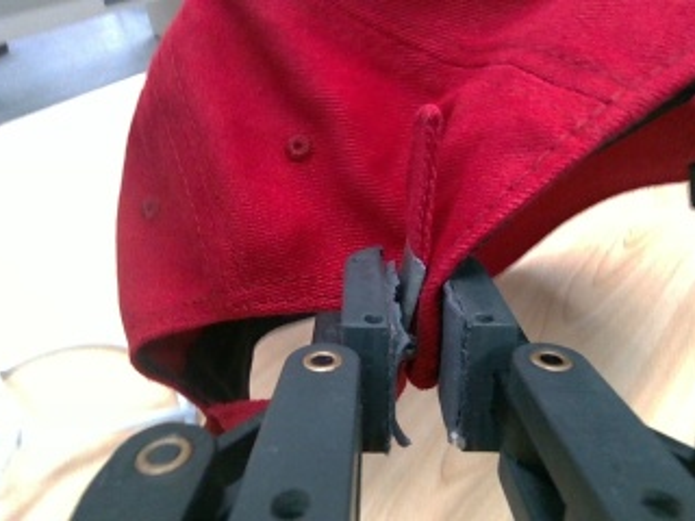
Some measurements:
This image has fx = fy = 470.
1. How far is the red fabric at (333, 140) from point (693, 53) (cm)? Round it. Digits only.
8
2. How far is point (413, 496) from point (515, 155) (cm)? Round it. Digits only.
18
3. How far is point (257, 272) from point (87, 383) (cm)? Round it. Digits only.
20
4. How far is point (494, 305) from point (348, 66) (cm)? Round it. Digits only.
8
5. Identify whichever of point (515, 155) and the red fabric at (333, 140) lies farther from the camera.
red fabric at (333, 140)
